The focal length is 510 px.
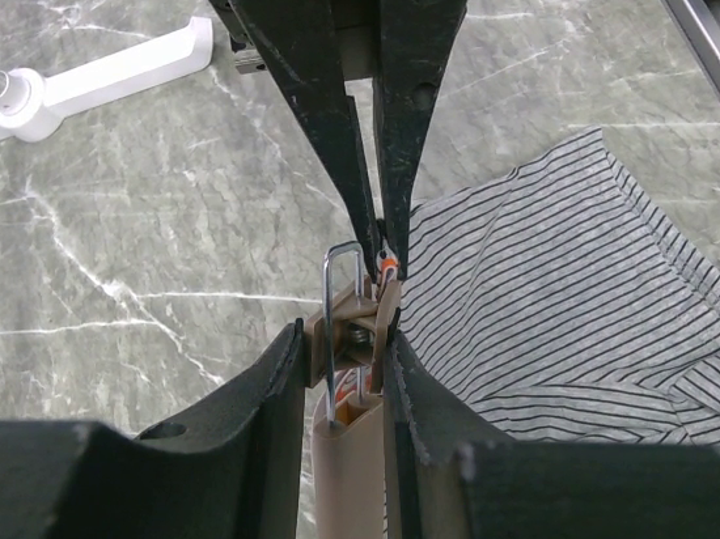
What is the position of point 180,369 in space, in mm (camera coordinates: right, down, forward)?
(-125, 70, 356)

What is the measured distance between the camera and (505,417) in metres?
0.288

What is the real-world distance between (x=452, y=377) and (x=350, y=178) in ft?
0.591

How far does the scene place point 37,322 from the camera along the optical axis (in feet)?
1.321

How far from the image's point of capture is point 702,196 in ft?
0.963

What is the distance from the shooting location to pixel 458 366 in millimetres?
304

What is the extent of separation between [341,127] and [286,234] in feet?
0.727

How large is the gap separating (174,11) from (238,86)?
0.384ft

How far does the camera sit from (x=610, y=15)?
342 mm

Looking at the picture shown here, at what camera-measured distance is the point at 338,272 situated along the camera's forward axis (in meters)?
0.317

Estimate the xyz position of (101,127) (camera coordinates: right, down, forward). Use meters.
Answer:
(-0.222, -0.122, 0.443)

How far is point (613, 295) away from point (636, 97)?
131mm

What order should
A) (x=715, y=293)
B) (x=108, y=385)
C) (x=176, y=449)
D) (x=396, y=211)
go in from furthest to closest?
(x=108, y=385), (x=715, y=293), (x=396, y=211), (x=176, y=449)

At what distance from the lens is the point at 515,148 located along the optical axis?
33.4 cm

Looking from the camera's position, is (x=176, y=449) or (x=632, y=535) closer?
(x=632, y=535)

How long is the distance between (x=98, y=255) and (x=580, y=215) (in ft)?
1.158

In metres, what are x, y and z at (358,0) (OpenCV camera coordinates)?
(0.000, -0.068, 0.131)

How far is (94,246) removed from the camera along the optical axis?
408 millimetres

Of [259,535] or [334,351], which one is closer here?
[259,535]

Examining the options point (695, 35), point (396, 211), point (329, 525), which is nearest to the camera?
point (329, 525)

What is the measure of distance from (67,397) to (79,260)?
0.347 feet

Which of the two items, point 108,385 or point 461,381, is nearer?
point 461,381

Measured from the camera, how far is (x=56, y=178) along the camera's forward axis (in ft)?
1.446
